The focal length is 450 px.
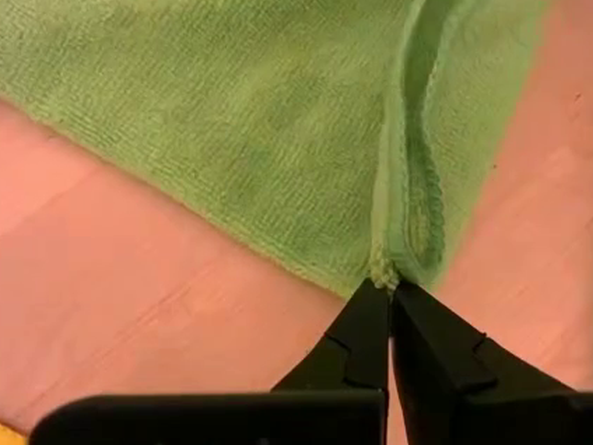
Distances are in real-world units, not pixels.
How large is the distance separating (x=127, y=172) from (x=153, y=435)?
121 millimetres

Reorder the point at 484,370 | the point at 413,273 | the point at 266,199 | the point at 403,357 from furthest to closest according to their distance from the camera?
the point at 266,199 → the point at 413,273 → the point at 403,357 → the point at 484,370

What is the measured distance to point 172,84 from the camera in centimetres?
14.6

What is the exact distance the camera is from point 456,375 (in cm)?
5.9

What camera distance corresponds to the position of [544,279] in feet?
0.480

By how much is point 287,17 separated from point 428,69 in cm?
5.0

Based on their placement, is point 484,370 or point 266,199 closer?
point 484,370

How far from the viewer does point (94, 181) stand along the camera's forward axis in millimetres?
145

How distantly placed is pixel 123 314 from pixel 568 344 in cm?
14.3

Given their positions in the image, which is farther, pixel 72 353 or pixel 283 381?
pixel 72 353

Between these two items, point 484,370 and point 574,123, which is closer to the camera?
point 484,370

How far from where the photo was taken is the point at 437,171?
14.3cm

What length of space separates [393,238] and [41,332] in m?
0.104

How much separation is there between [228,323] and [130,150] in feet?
0.197

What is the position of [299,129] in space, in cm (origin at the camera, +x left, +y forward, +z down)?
(-0.1, 14.5, -3.0)

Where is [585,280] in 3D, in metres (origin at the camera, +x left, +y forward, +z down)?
(-0.100, 0.147, 0.020)

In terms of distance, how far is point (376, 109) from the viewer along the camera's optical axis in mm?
146

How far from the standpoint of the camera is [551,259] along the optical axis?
0.148 metres

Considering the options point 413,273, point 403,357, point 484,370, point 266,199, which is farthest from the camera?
point 266,199

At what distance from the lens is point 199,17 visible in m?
0.149

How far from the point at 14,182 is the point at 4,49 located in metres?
0.040

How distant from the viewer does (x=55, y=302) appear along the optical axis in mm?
139

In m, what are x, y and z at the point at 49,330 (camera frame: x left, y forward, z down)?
(0.071, 0.137, 0.031)
